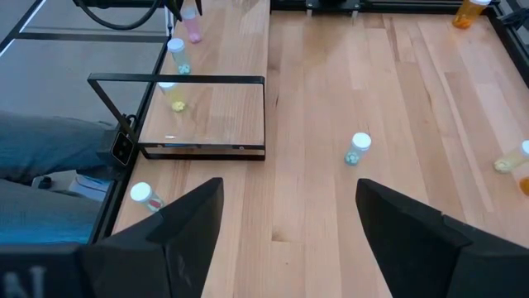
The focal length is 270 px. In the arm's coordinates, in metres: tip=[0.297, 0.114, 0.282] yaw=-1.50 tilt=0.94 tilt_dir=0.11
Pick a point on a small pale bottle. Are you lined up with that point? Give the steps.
Small pale bottle: pixel (144, 195)
Where the gripper would land if lowered straight down: (283, 280)
Error right in the image ≈ -0.185 m
Error up in the image ≈ 0.094 m
Image right, in the arm's axes = (cos(yaw), sin(yaw)) = (cos(-1.50), sin(-1.50)) = (0.071, -0.997)
Image up, in the arm's axes = (-sin(yaw), cos(yaw)) = (0.997, 0.071)
Move = error right * image right + error up * image up = -0.185 * (0.071, -0.997) + 0.094 * (0.997, 0.071) = (0.081, 0.191) m
Goal = tip + move = (0.297, 0.114) + (0.081, 0.191) = (0.378, 0.305) m
Distance to move = sqrt(0.081^2 + 0.191^2) = 0.207 m
Lined up (within 0.02 m)? 0.207 >= 0.02, so no
